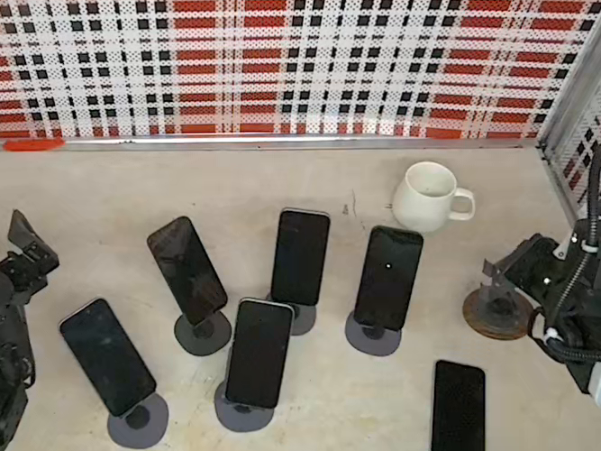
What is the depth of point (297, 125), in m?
1.275
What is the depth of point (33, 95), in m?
1.200
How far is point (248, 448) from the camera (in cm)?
88.2
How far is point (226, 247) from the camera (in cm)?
108.8
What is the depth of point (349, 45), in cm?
113.7
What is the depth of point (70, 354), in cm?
82.0
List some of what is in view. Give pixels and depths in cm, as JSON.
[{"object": "purple stand", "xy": [368, 339], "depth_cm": 97.3}]
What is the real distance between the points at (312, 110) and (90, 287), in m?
0.536
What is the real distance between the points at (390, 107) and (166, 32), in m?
0.449
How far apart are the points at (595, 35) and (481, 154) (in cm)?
26.9
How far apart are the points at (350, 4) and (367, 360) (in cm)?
55.9
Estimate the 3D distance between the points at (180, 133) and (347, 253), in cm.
48.7
